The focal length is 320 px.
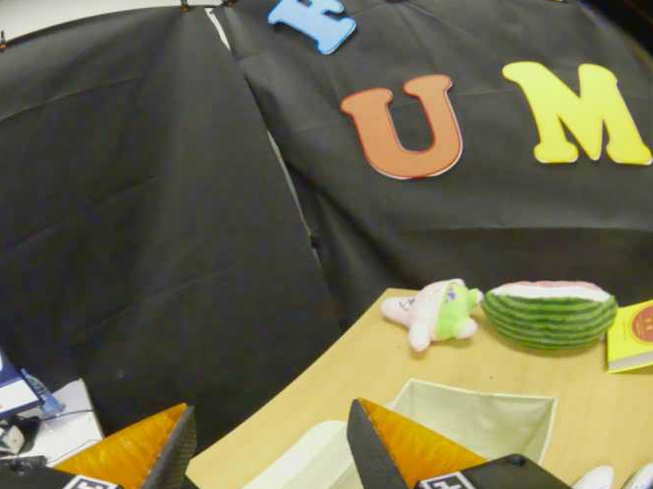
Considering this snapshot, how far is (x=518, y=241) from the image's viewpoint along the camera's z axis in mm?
775

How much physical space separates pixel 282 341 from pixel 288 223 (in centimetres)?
48.3

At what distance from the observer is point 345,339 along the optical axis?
0.790 m

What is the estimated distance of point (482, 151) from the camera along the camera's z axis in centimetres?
76.4

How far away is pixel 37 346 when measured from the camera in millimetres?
677

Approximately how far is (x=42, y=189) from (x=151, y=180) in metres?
0.356

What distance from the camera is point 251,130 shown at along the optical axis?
1027 millimetres

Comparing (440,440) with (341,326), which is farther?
(341,326)

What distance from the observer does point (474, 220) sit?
2.761 feet

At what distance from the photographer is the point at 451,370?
1.880ft

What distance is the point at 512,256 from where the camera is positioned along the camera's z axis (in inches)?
31.36

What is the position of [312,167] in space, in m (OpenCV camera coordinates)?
(-0.040, -0.306, 1.099)

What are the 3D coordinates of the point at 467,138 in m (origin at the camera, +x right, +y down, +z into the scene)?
(0.383, -0.334, 0.772)

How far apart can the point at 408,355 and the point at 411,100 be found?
762 mm

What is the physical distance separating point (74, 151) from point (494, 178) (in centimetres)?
118.7

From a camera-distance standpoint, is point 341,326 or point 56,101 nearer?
point 56,101

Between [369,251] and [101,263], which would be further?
[369,251]

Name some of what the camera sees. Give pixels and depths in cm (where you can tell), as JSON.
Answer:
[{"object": "wooden table", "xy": [616, 416]}, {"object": "pale storage box", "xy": [498, 416], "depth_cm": 28.8}, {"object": "watermelon-shaped toy", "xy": [549, 314], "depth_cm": 49.8}]
